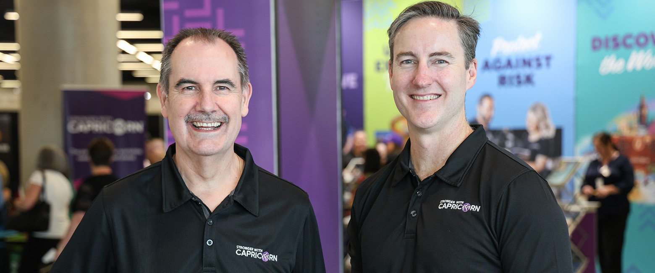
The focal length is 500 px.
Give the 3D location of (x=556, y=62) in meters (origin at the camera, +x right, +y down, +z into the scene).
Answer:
(2.70, -0.87, 5.91)

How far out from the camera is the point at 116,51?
7344mm

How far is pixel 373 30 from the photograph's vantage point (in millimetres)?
6949

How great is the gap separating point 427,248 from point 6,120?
27.8 ft

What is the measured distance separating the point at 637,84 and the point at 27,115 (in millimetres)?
7570

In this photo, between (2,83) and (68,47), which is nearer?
(68,47)

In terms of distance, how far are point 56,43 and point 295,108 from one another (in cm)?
493

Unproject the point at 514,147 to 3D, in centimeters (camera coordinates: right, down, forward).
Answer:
(229, 14, 610)

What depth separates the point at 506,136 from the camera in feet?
20.2

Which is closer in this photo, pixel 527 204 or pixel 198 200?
pixel 527 204

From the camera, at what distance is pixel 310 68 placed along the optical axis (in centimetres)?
324

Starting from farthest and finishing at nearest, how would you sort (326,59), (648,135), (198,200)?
(648,135), (326,59), (198,200)

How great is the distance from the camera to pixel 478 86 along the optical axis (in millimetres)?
6363

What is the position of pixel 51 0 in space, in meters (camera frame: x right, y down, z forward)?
(-3.54, -1.75, 6.41)

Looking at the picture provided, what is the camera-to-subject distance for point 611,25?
572cm

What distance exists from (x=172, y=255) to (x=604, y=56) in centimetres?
574

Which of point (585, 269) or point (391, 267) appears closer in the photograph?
point (391, 267)

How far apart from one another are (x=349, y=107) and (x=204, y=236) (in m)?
5.67

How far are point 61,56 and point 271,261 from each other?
6181 millimetres

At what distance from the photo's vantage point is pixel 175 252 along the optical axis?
1.53 meters

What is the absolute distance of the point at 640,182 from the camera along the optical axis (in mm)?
5707

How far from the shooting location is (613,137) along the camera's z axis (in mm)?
5805

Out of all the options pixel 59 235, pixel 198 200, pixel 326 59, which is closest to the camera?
pixel 198 200
